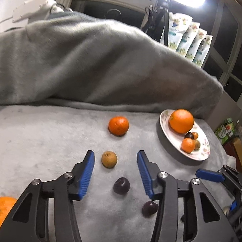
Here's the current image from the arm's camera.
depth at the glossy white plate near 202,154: 229 mm
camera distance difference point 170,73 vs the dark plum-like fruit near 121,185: 118 mm
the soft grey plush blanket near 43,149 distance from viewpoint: 157 mm
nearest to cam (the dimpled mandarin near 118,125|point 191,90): the dimpled mandarin near 118,125
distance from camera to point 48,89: 203 mm
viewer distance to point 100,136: 215 mm
